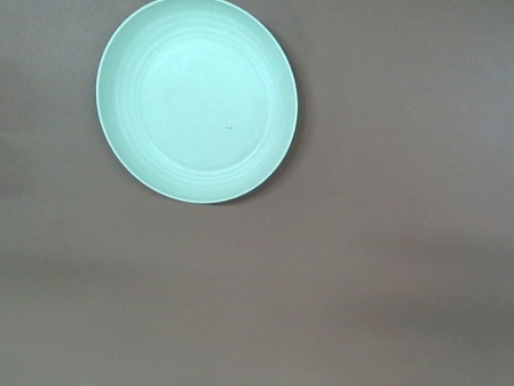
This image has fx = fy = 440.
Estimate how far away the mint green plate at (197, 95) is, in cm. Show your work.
Actual span ~ 22.6 cm
Edge pixels: (96, 98), (297, 98)
Apparent span = 297 - 96 = 201 px
Depth = focal length * actual span / apparent span = 440 * 22.6 / 201 = 49.5 cm
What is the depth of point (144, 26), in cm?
48.6
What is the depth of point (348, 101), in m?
0.525
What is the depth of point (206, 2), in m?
0.477
